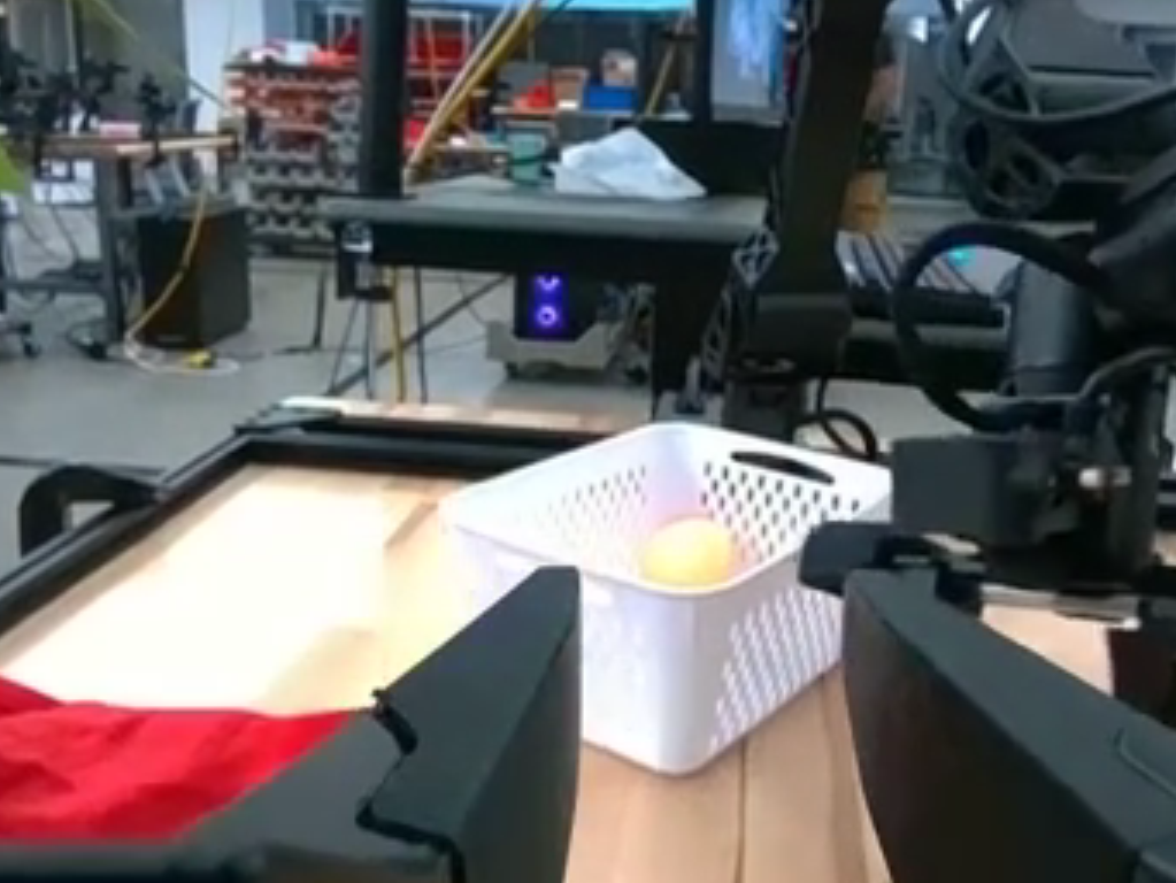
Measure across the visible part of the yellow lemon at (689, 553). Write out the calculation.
Real span: about 5.0 cm
Opposite edges: (639, 553), (736, 553)
Apparent span = 736 - 639 = 97 px
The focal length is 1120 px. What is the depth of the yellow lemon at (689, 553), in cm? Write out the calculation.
Depth = focal length * real span / apparent span = 1120 * 5.0 / 97 = 57.7 cm
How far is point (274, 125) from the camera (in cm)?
452.2
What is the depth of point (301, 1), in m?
4.39
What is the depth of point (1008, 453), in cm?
33.5
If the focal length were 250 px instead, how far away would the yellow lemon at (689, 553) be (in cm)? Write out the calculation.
Depth = focal length * real span / apparent span = 250 * 5.0 / 97 = 12.9 cm
